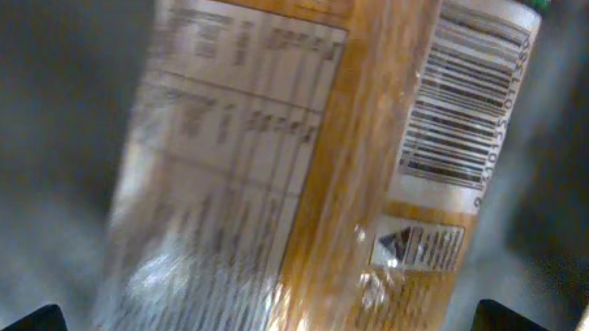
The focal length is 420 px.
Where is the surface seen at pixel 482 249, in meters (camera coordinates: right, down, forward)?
(0.052, 0.023, 0.119)

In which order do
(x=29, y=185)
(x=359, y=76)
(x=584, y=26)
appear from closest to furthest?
1. (x=359, y=76)
2. (x=584, y=26)
3. (x=29, y=185)

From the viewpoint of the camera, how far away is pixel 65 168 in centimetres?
12.6

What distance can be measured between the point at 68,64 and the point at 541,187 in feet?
0.44

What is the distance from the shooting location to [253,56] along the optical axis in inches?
3.05

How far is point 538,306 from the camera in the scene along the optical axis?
0.11 meters

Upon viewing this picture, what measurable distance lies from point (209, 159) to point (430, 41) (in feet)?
0.15

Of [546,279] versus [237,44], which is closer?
[237,44]

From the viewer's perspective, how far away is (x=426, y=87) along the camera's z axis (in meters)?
0.08

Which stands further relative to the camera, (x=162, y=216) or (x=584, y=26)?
(x=584, y=26)

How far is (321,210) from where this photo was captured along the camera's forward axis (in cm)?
7.9

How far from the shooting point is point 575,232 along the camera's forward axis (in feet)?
0.35

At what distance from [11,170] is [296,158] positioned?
10.0 centimetres

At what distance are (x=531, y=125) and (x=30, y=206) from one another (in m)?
0.15

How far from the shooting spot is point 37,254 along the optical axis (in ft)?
0.43

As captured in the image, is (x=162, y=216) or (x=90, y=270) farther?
(x=90, y=270)

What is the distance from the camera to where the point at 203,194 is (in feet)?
0.27

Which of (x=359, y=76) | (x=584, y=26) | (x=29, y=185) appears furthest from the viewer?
(x=29, y=185)

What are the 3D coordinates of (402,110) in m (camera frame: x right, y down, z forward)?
(0.019, -0.010, 0.078)

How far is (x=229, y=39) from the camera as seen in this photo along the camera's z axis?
0.254ft

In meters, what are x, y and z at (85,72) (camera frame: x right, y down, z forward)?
(-0.062, -0.028, 0.122)

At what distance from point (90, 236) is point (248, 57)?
0.09 meters
